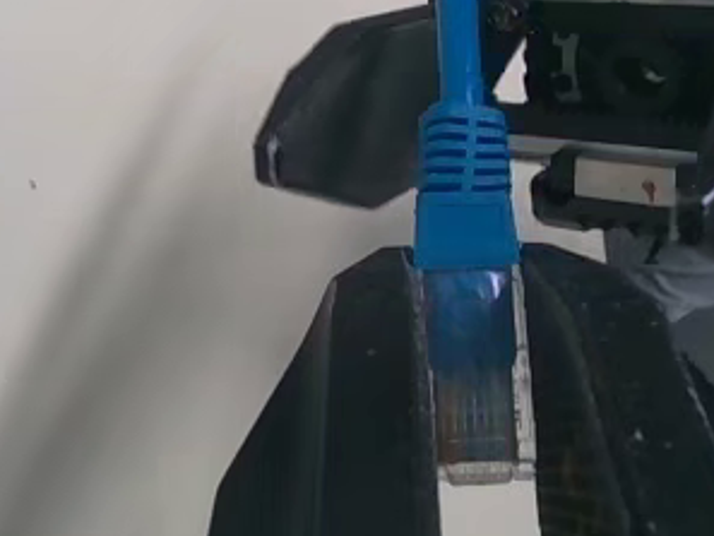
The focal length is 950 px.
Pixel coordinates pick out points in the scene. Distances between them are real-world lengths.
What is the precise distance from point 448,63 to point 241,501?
0.062 m

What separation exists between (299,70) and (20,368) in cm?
11.1

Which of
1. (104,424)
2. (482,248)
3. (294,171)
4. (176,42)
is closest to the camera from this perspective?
(482,248)

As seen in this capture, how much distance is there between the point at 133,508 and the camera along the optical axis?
0.674ft

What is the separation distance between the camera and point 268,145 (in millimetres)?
135

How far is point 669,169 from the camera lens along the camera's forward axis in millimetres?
163

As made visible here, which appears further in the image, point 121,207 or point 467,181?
point 121,207

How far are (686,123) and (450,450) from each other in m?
0.103

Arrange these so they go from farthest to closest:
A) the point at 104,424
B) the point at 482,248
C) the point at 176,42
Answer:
the point at 176,42 > the point at 104,424 > the point at 482,248

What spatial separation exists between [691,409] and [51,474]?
16.2cm

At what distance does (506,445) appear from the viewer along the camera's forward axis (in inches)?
3.45

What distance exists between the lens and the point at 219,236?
283 millimetres

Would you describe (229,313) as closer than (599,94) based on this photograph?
No

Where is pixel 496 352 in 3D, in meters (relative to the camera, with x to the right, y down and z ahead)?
(0.013, 0.008, 0.091)

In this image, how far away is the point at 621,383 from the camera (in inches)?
2.83

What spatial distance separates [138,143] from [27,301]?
0.267 ft

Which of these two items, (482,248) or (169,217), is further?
(169,217)

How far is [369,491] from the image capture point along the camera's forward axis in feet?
0.214

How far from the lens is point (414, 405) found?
7.3 centimetres

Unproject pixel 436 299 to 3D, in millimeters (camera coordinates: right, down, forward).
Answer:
(8, 3, 94)

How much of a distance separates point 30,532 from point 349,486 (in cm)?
14.6

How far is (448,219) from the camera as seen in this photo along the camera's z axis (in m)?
0.096

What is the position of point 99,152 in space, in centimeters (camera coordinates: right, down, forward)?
(-7.7, -3.5, 28.4)
